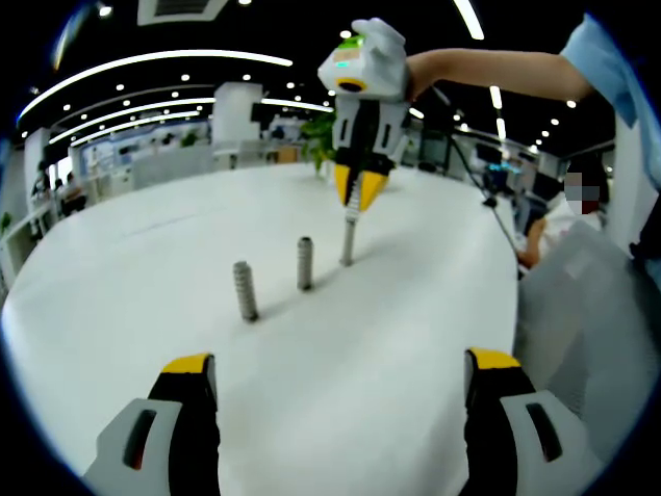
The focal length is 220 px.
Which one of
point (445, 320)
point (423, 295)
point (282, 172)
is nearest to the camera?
point (445, 320)

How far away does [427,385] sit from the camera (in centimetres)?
13.4

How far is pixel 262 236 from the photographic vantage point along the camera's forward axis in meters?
0.340

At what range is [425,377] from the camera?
0.140 metres

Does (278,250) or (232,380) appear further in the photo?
(278,250)

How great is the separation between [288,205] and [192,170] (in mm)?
751

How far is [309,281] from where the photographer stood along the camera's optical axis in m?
0.230

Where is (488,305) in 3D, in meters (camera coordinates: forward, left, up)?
(0.219, -0.198, -0.071)

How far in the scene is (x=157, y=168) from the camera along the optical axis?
2.453 feet

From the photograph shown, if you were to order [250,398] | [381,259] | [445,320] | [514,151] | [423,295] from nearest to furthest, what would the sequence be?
[250,398]
[445,320]
[423,295]
[381,259]
[514,151]

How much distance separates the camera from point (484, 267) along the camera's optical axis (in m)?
0.301

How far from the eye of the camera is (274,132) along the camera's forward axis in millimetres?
4672

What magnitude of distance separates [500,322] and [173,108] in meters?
6.404

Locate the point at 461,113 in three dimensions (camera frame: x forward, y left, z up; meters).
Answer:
(3.852, -3.072, 3.216)

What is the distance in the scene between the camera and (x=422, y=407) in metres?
0.117

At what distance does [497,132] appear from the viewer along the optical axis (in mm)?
3696

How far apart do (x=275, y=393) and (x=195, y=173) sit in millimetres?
1092

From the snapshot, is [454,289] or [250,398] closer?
[250,398]

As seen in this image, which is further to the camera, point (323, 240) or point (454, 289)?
point (323, 240)

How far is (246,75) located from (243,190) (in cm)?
507.0

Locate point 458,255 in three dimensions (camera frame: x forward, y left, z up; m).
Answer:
(0.334, -0.219, -0.012)

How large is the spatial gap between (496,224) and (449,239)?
33.5 centimetres

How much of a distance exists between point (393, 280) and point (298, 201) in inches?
13.75
